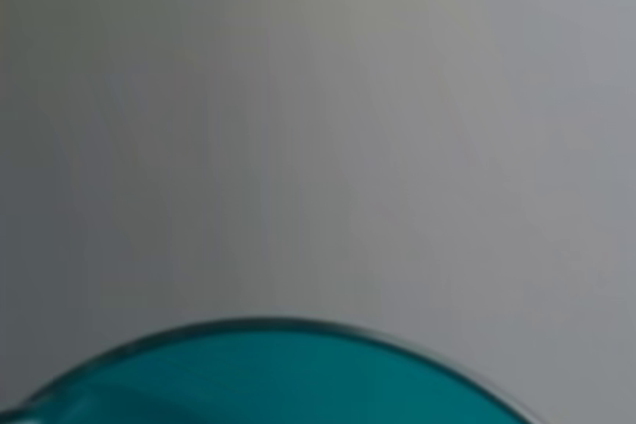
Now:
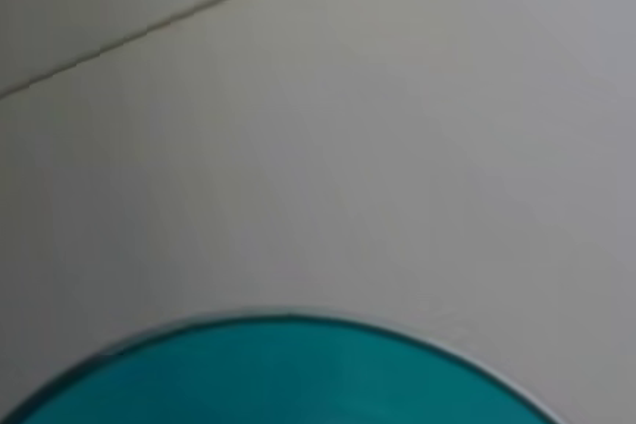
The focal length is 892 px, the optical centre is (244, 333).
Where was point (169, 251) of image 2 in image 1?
[254, 18]
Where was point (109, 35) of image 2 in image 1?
out of view
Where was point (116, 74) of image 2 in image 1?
out of view
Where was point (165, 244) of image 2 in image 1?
[250, 9]
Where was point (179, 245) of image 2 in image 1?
[267, 13]
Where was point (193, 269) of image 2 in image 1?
[278, 43]
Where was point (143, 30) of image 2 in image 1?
out of view
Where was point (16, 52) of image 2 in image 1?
out of view
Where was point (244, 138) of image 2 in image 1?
out of view
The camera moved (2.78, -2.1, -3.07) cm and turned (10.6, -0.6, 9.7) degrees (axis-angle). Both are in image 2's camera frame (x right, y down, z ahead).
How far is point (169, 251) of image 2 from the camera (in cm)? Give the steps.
Match in image 1: (254, 18)
Lens distortion: small
Without the rotation = (254, 18) rotated by (-10.6, 0.6, -9.7) degrees = (225, 195)
Parallax in x = 225 − 169 = 56 px
Pixels from centre = 225 − 244 = -19 px
Depth = (focal length × move right − pixels from centre × move ahead) / parallax = (892 × 2.78 − (-19) × (-3.07)) / 56 = (2479.76 − 58.33) / 56 = 2421.43 / 56 = 43.2 cm
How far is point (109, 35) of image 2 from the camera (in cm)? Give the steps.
Match in image 1: out of view, so can't triangulate
Estimated depth ≈ 44.8 cm
